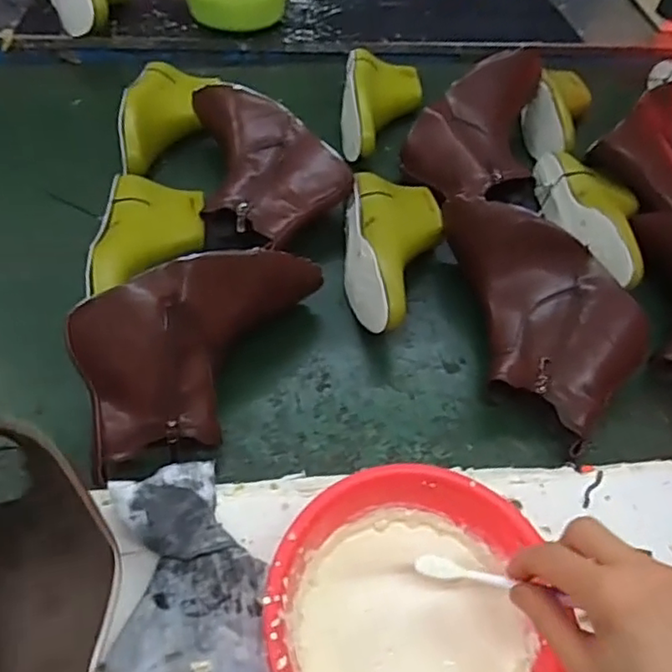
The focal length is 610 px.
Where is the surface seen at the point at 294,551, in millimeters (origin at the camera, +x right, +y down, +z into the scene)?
(-27, 142, 402)

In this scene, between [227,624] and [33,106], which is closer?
[227,624]

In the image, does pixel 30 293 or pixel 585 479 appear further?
pixel 30 293

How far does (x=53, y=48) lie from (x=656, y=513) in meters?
1.01

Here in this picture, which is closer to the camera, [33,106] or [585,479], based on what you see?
[585,479]

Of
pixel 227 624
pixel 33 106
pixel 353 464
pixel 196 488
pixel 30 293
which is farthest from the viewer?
pixel 33 106

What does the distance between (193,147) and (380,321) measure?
0.43 m

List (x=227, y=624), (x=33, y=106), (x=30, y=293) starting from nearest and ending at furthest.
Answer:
(x=227, y=624), (x=30, y=293), (x=33, y=106)

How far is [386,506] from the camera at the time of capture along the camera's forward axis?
460 mm

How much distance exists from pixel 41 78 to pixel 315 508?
0.81 metres

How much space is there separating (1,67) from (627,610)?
41.01 inches

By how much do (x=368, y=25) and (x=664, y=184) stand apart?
0.56 meters

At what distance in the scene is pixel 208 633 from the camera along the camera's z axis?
422mm

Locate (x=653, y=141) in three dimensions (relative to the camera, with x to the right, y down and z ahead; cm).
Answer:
(40.8, -25.0, 78.4)

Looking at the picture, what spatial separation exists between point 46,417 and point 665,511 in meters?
0.55

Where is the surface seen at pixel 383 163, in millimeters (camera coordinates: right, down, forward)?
(64, -232, 820)

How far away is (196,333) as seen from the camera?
0.53 metres

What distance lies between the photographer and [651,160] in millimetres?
786

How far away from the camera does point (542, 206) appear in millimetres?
783

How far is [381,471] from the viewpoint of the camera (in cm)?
44.5

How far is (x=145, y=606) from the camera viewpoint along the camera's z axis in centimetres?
42.6

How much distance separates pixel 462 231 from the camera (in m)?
0.65

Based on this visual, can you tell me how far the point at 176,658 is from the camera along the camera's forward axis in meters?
0.41
